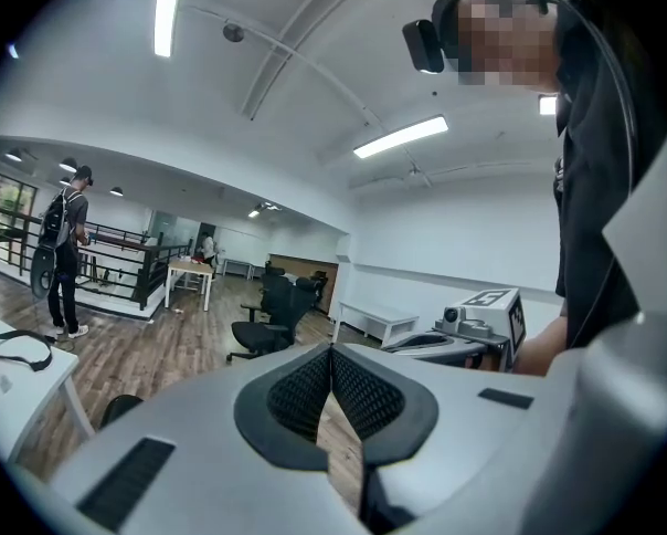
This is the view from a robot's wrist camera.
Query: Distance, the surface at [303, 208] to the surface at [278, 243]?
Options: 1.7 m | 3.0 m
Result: 3.0 m
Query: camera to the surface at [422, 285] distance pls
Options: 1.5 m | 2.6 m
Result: 2.6 m
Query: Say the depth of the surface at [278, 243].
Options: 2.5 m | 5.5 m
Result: 5.5 m
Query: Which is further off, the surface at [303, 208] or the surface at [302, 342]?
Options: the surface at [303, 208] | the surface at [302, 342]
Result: the surface at [303, 208]
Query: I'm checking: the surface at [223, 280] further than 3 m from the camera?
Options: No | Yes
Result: Yes
